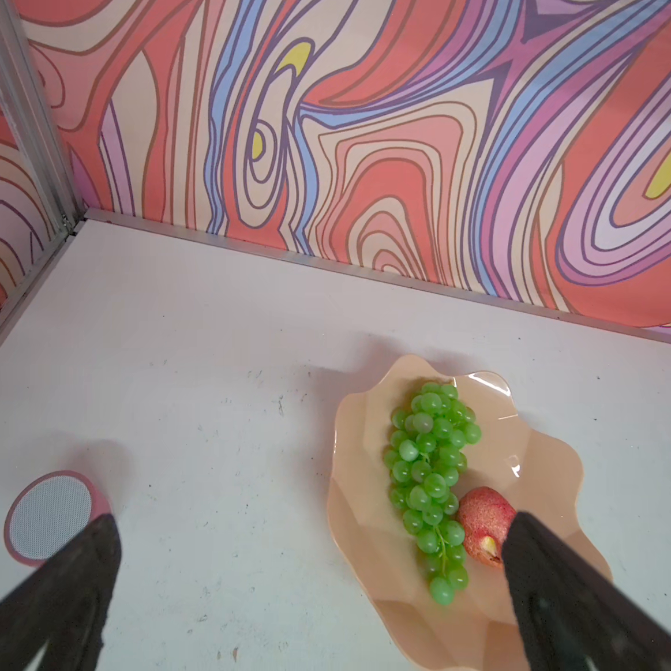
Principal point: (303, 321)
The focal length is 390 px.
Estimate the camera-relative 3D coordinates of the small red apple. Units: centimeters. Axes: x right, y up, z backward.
(15.3, -15.9, -33.5)
